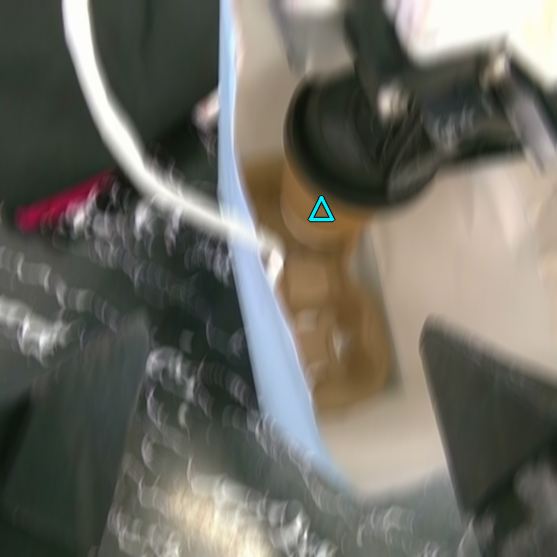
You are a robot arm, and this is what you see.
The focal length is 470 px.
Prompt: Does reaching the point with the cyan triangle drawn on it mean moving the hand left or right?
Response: right

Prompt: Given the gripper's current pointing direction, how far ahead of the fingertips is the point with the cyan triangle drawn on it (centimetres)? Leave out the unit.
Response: 11.6

